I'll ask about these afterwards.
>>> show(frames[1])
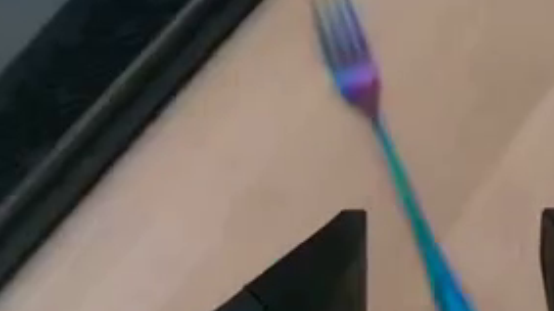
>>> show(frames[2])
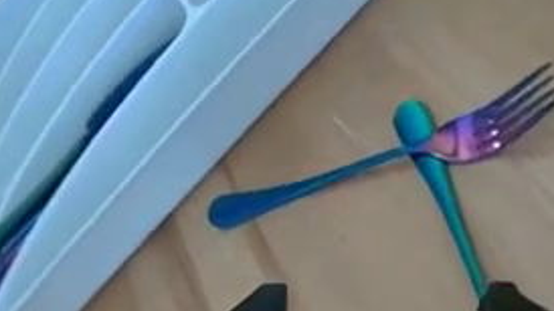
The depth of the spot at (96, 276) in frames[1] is thirty-four centimetres.
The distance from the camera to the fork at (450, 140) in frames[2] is twenty-nine centimetres.
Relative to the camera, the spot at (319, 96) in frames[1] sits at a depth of thirty-four centimetres.
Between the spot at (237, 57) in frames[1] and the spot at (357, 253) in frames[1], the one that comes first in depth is the spot at (357, 253) in frames[1].
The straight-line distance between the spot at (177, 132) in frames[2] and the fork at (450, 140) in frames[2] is fifteen centimetres.
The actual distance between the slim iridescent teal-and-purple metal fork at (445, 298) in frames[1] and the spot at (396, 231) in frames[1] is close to four centimetres.
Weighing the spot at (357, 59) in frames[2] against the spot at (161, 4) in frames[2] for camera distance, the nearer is the spot at (357, 59) in frames[2].
